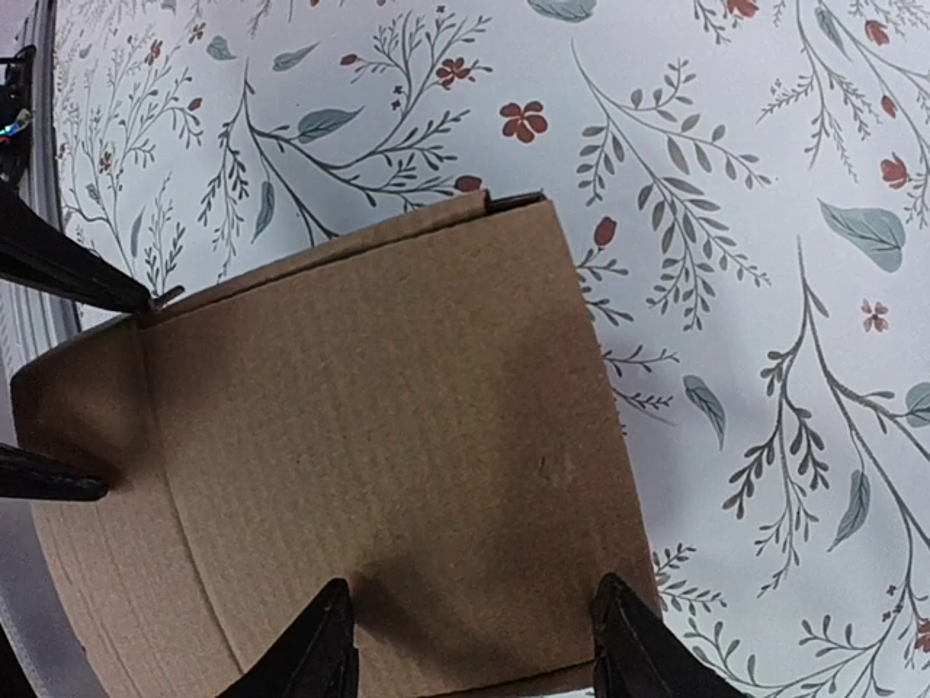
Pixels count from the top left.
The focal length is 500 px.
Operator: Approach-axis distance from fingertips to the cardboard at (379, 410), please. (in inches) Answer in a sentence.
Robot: The forward offset of the cardboard at (379, 410) from the gripper's fingertips along the gripper's pointing direction is 0.8 in.
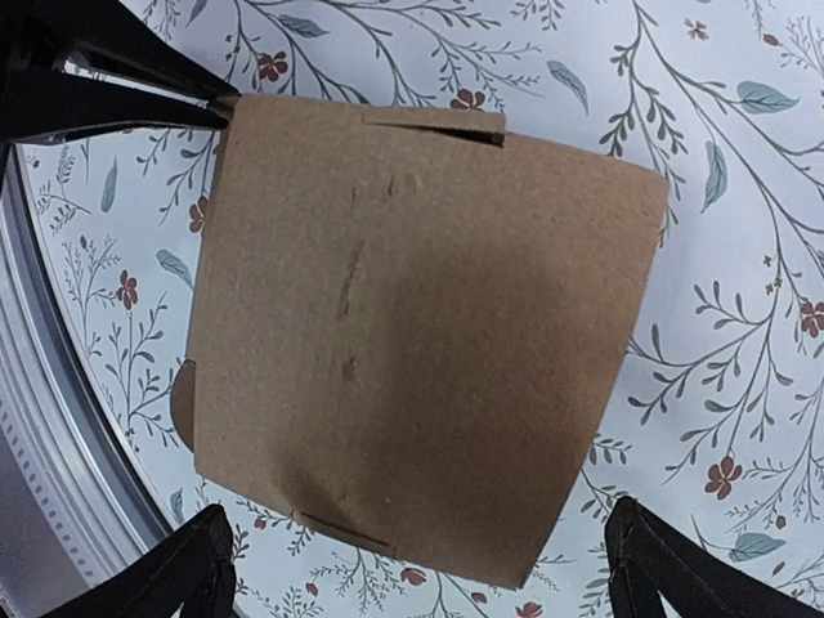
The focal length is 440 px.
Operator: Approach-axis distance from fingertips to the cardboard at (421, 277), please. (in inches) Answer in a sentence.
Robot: The forward offset of the cardboard at (421, 277) from the gripper's fingertips along the gripper's pointing direction is 1.0 in.
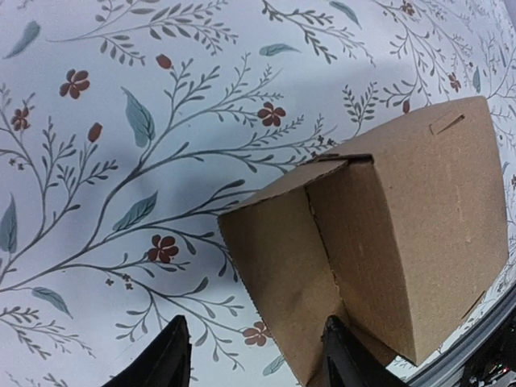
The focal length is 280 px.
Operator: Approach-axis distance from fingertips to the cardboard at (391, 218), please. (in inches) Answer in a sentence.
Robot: The forward offset of the cardboard at (391, 218) from the gripper's fingertips along the gripper's pointing direction is 0.5 in.
